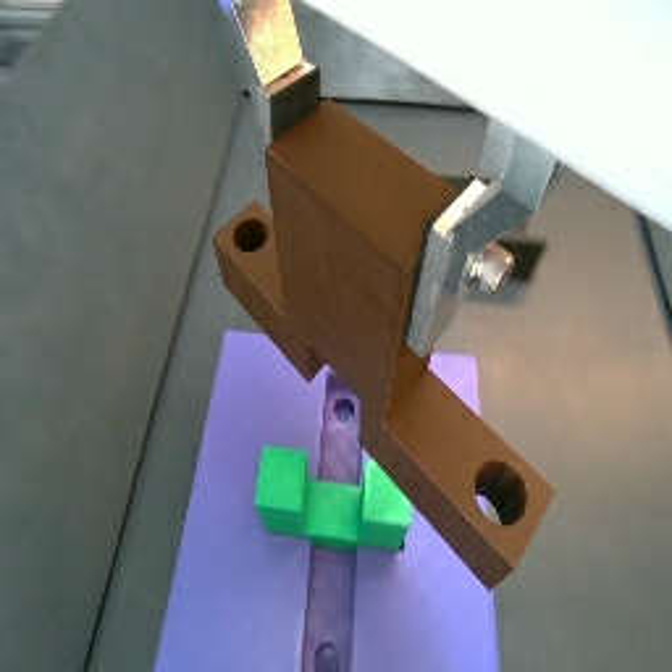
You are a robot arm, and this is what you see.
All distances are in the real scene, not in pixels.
How long would a straight line from the point at (505, 324) to the point at (570, 250) be? roughly 126 mm
How long would a straight line from the point at (413, 153) to the point at (465, 631) be? roughly 444 mm
How long would a straight line from the point at (437, 24) to the point at (287, 35) be? roughly 83 mm
is the camera less than 300 mm away from the point at (505, 324)
Reply YES or NO. NO
Depth estimate for the point at (413, 153), please. roughly 563 mm
What's the additional depth of the point at (570, 250) compared with the point at (465, 631)? roughly 208 mm
